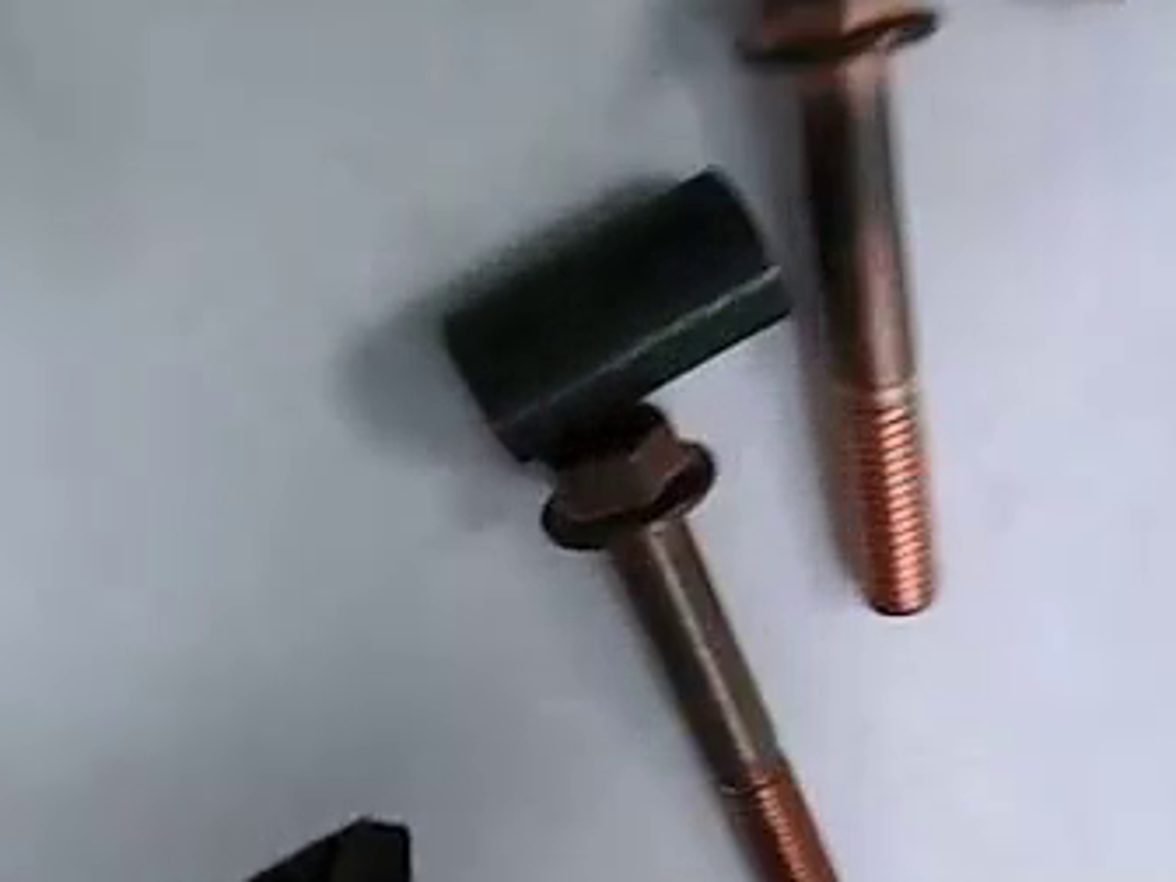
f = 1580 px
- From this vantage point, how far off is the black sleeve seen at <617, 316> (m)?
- Along the camera's viewing axis, the black sleeve seen at <617, 316> is 0.170 meters out.
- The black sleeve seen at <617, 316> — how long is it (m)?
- The overall length of the black sleeve seen at <617, 316> works out to 0.036 meters.
